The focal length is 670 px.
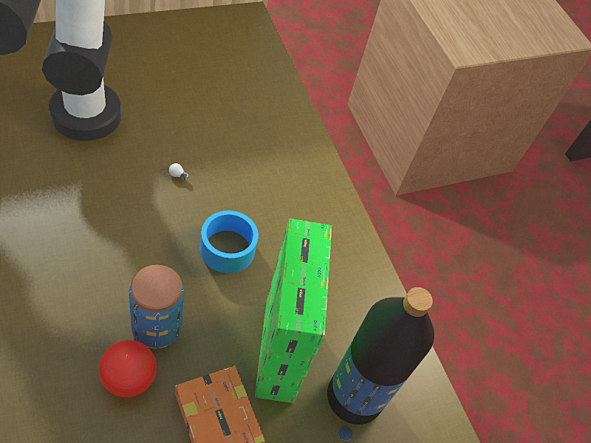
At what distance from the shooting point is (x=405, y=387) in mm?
1041

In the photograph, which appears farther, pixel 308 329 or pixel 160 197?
pixel 160 197

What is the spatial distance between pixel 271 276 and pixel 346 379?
0.26m

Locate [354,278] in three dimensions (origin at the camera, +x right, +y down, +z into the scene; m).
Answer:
(0.100, 0.097, 1.138)

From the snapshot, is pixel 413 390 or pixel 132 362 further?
pixel 413 390

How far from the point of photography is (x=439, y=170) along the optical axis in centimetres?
237.3

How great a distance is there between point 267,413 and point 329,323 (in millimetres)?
180

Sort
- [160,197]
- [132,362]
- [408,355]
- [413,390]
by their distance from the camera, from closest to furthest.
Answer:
1. [408,355]
2. [132,362]
3. [413,390]
4. [160,197]

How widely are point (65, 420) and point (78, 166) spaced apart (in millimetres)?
449

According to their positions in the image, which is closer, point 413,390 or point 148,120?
point 413,390

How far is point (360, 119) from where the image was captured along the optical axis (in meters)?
2.56

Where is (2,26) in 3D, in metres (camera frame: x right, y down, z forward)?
(-0.374, -0.249, 0.859)

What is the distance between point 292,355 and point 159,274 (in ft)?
0.73

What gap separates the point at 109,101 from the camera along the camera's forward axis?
1.23 m

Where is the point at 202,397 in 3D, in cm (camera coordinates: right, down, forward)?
(-13.1, 24.7, 94.5)

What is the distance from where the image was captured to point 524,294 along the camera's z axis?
7.420 ft

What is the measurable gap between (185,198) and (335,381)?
0.42m

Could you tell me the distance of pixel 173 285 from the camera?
0.93 meters

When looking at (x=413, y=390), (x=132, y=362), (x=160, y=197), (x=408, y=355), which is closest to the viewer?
(x=408, y=355)

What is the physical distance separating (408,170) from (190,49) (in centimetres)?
110.0

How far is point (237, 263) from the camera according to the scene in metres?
1.08

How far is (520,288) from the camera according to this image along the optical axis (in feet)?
7.46

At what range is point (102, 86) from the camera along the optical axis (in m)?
1.17
